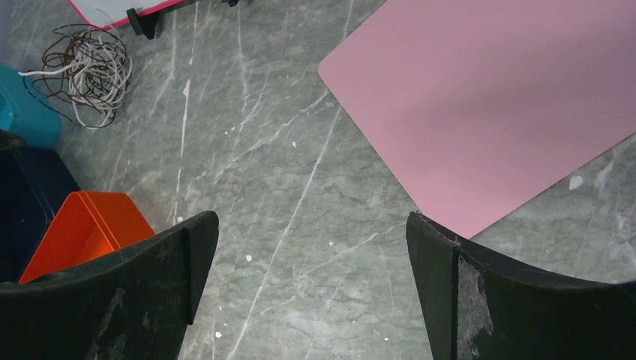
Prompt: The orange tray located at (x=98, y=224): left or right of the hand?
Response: Left, as far as I can tell.

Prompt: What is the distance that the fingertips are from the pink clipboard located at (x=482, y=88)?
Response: Distance is 204 mm.

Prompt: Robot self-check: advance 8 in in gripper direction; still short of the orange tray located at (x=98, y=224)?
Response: Nope.

